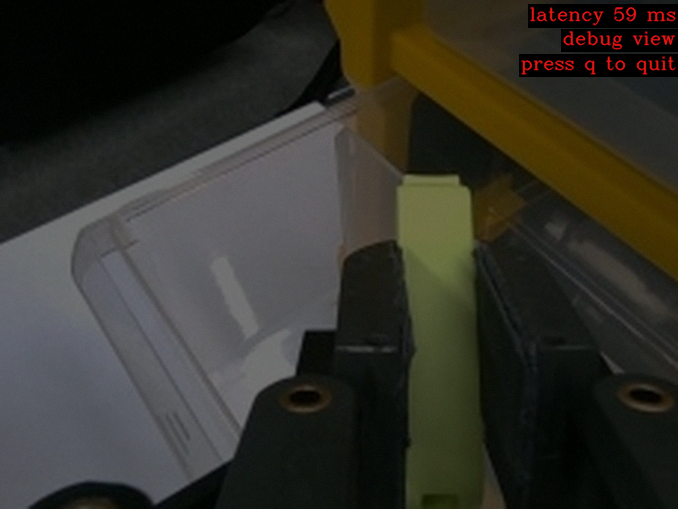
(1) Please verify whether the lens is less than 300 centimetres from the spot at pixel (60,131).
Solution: yes
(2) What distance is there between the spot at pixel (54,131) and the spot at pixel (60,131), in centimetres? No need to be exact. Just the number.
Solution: 1
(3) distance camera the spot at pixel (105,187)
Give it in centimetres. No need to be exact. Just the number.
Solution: 132
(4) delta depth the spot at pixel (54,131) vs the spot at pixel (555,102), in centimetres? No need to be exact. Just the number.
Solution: 129
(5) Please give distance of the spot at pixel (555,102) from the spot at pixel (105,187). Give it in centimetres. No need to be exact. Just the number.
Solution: 129
